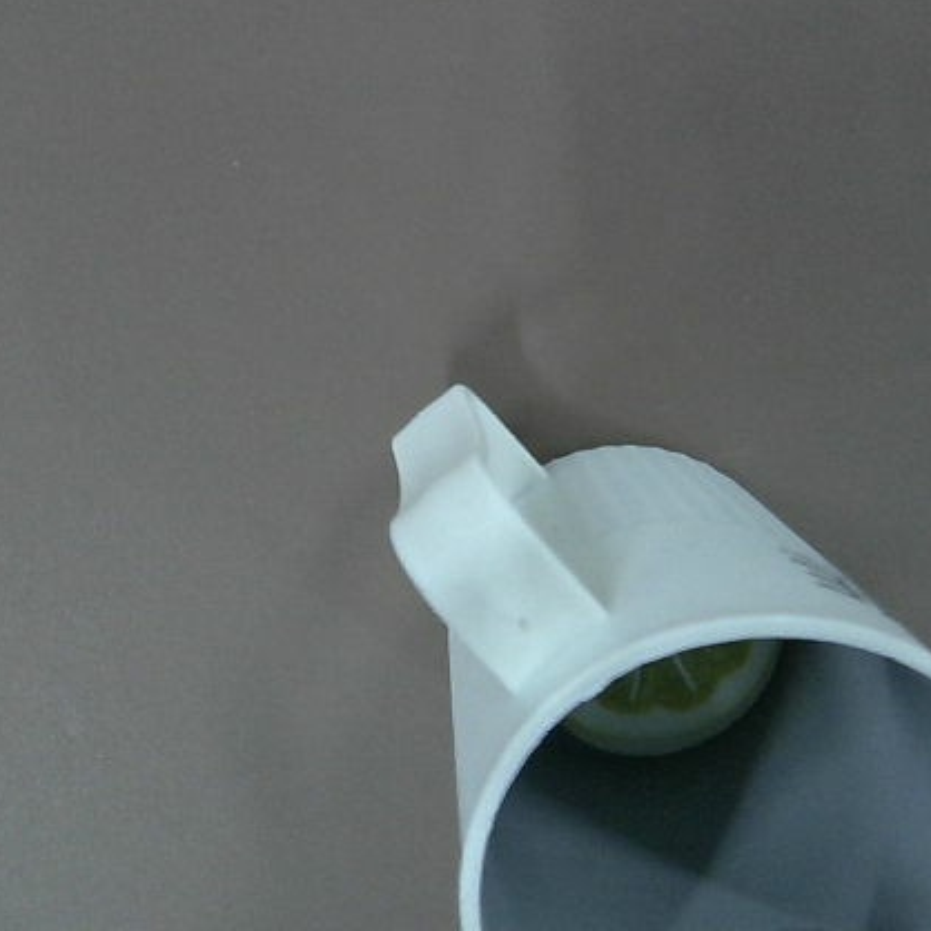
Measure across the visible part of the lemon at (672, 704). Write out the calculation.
True size ~ 4.4 cm
Edges: (576, 735), (771, 673)
Apparent size = sqrt((771 - 576)**2 + (735 - 673)**2) = 205 px
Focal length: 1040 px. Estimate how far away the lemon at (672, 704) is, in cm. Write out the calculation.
Distance from the camera = focal length * true size / apparent size = 1040 * 4.4 / 205 = 22.3 cm
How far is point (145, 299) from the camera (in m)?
0.219
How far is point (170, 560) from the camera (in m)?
0.233
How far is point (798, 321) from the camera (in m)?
0.222
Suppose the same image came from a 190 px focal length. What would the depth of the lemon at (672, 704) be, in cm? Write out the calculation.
Distance from the camera = focal length * true size / apparent size = 190 * 4.4 / 205 = 4.1 cm
